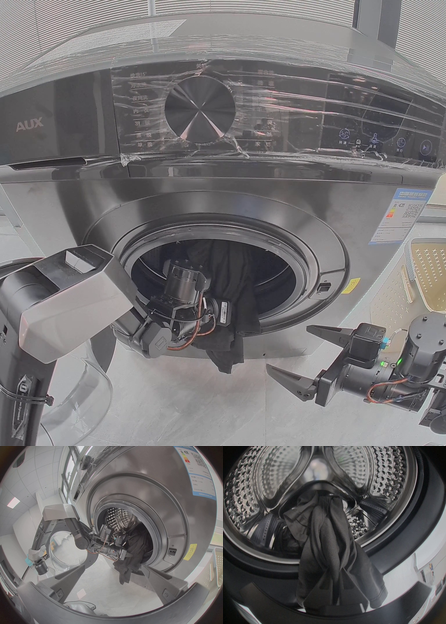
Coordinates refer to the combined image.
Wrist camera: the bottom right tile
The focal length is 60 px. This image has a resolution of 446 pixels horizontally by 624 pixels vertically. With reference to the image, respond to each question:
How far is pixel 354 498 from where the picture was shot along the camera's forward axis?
0.27 meters

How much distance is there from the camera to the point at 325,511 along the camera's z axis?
112 mm

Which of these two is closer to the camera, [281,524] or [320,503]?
[320,503]

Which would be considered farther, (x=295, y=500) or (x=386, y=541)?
(x=295, y=500)

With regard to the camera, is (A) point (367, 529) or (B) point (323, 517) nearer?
(B) point (323, 517)

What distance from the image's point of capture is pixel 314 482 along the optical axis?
0.16m

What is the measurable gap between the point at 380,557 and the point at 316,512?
15.4 centimetres

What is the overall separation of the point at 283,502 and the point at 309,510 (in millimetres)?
177

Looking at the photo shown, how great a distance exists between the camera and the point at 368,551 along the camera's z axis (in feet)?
0.39

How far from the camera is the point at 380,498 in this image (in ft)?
0.66

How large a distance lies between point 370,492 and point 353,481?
0.364ft

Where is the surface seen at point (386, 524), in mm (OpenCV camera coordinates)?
(119, -23, 109)

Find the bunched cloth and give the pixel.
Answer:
(332, 545)

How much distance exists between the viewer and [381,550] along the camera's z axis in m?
0.11

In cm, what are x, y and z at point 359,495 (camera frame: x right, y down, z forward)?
(13.1, -20.5, 26.6)

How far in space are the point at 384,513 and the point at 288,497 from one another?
344 millimetres

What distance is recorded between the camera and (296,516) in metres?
0.10

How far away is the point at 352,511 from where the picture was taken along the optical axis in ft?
1.07
